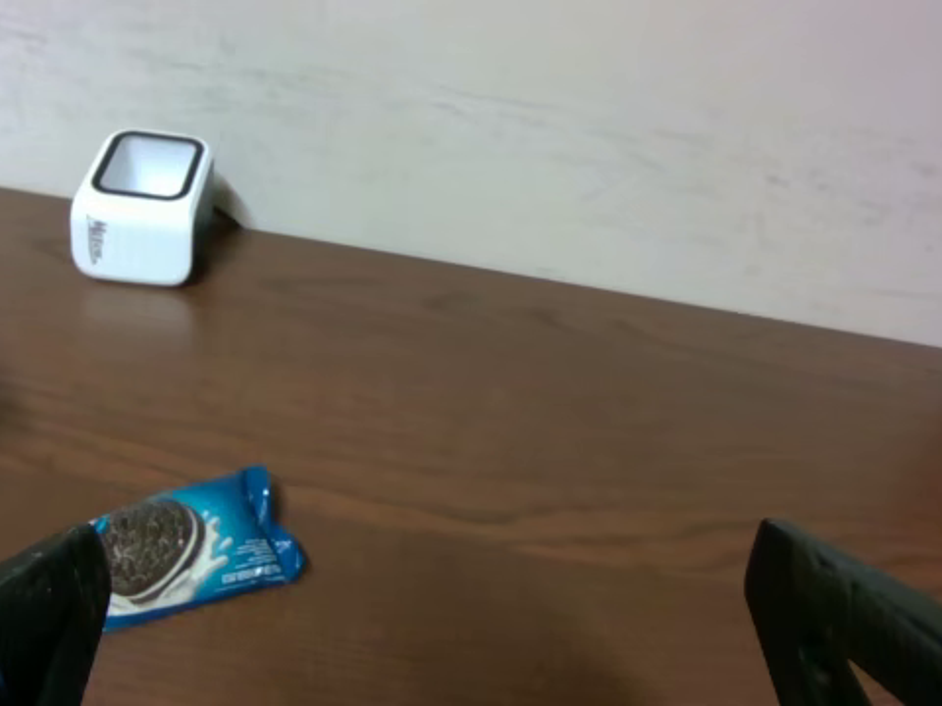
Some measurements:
In gripper-forward terms, how far away is the scanner from the tips? 389 mm
lateral offset of the scanner from the gripper fingers? left by 202 mm
